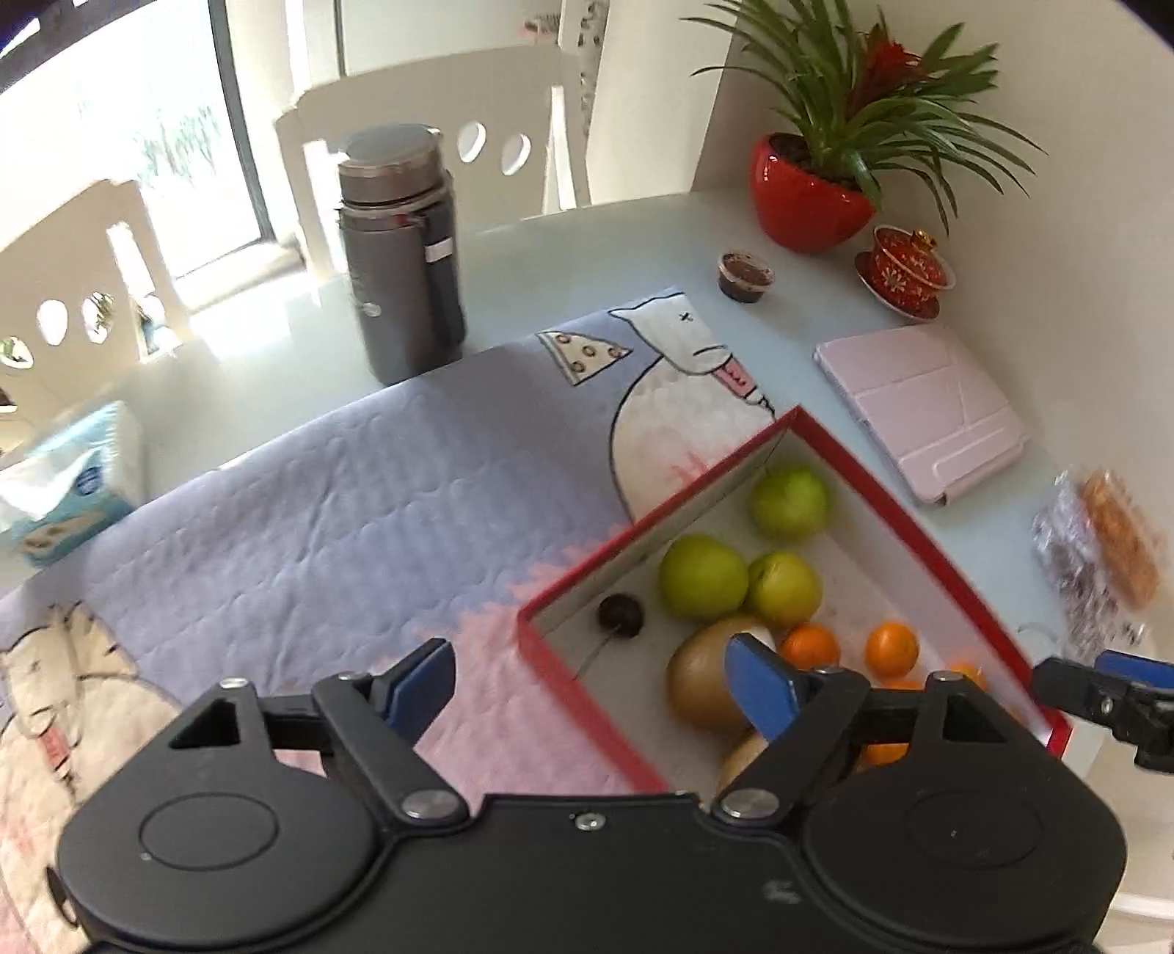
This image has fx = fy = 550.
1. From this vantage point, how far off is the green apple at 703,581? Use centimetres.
It's roughly 27.9 centimetres from the lens.
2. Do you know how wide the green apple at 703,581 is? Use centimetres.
Just about 4.9 centimetres.
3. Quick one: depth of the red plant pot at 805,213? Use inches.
The depth is 19.5 inches.
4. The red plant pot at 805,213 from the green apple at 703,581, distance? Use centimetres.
It comes to 45.6 centimetres.
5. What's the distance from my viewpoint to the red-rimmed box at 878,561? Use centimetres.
About 32.5 centimetres.
